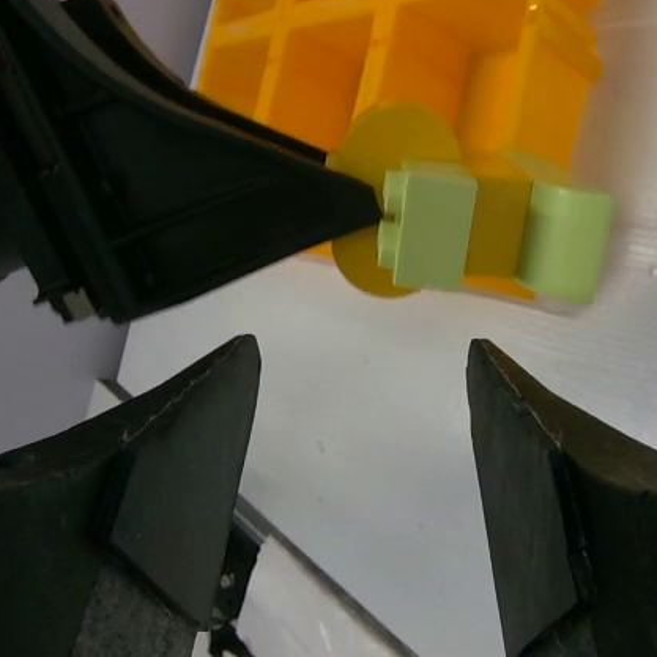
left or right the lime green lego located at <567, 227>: Right
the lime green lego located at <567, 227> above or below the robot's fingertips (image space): Above
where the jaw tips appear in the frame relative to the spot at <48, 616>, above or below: Above
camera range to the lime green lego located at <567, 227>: 170 millimeters
